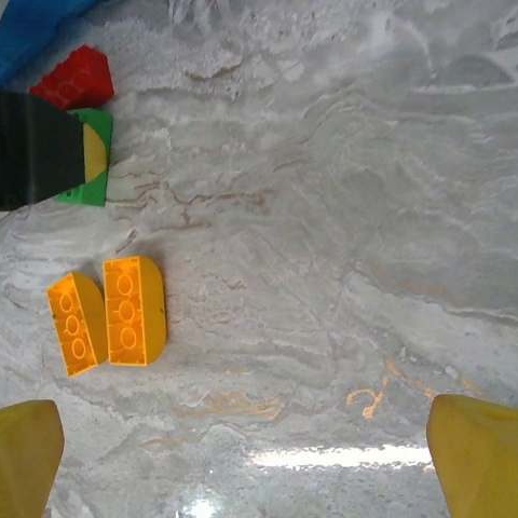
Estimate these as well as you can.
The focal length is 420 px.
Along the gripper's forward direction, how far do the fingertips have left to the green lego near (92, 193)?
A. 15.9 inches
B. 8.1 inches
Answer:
B.
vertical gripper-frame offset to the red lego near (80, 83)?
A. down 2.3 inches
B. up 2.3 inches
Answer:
B.
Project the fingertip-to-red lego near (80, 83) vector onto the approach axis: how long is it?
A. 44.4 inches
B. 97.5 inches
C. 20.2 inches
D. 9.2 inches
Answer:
D.
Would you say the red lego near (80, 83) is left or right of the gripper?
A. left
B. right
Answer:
A.
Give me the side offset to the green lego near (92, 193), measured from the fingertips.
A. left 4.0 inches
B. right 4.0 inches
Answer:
A.
